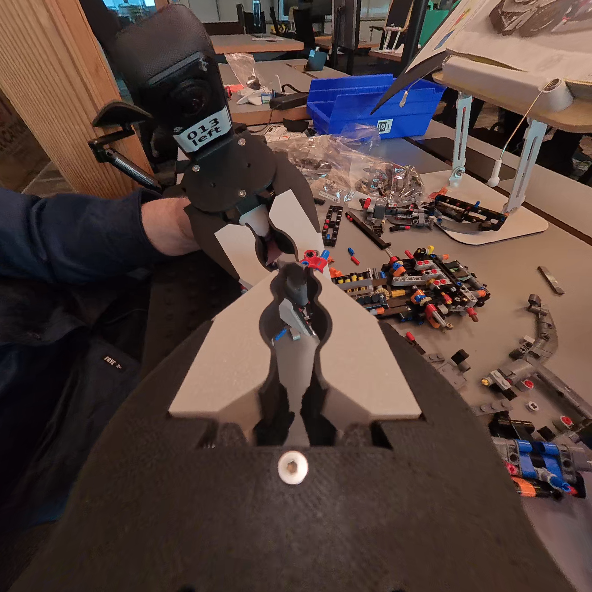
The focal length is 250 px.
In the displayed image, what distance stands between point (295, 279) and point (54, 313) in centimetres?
34.8

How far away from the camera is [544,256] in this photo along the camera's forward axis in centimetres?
34.3

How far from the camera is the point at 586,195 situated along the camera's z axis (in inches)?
17.87

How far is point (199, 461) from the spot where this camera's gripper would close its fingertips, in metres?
0.115

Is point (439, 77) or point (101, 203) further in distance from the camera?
point (439, 77)

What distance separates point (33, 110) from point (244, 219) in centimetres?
71.6

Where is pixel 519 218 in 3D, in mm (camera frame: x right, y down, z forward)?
(361, -126, 401)

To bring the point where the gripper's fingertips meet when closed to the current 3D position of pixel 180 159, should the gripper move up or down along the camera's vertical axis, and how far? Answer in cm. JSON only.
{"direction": "up", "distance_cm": 31.4}

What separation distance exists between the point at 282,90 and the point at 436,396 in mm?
1069

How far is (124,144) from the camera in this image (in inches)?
25.41

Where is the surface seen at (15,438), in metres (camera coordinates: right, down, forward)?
(-0.292, 0.148, 0.259)

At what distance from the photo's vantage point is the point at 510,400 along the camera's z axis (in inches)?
8.26

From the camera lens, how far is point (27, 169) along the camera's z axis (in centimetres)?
224.5

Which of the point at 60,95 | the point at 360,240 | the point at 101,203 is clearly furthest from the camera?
the point at 60,95

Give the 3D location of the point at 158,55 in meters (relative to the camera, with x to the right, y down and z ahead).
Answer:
(-0.062, -0.108, 0.111)

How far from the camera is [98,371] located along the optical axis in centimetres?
31.9

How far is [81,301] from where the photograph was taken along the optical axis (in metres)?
0.353

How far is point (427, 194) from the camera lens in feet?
1.409

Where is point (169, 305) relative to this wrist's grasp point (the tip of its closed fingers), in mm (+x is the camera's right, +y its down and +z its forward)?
(-139, 25, 119)

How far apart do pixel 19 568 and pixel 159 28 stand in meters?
0.412

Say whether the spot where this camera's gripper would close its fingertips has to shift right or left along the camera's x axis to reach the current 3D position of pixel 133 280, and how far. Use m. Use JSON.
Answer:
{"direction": "left", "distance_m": 0.261}

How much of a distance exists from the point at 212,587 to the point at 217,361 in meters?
0.048

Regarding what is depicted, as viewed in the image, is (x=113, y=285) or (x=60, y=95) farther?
(x=60, y=95)

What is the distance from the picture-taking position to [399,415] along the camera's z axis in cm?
6.3

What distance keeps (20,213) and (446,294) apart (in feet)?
1.606

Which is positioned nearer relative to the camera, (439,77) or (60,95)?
(439,77)

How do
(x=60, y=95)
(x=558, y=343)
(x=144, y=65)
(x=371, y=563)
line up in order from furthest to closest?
(x=60, y=95) > (x=558, y=343) > (x=144, y=65) > (x=371, y=563)
